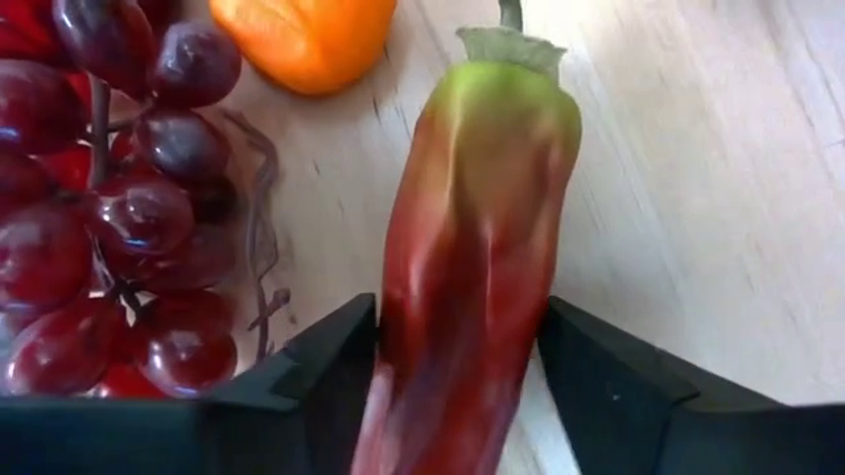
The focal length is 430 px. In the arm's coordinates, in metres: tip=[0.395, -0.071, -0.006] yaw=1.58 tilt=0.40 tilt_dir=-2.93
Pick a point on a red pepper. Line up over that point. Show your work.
Red pepper: pixel (470, 250)
Going straight down, the gripper lands at: (464, 315)
Offset right in the picture ≈ 0.001 m
Offset up in the picture ≈ 0.016 m
Picture right, in the arm's axes = (cos(yaw), sin(yaw)) = (cos(1.58), sin(1.58)) = (-0.009, 1.000)
Picture up, in the arm's axes = (-sin(yaw), cos(yaw)) = (-1.000, -0.009)
Move = offset right · picture right + offset up · picture up = 0.001 · (-0.009, 1.000) + 0.016 · (-1.000, -0.009) = (-0.016, 0.001) m
Goal = tip + move = (0.395, -0.071) + (-0.016, 0.001) = (0.379, -0.070) m
Length of the move = √((-0.016)² + 0.001²) = 0.016 m
Lined up to begin with (within 0.02 m)? 0.016 < 0.02, so yes
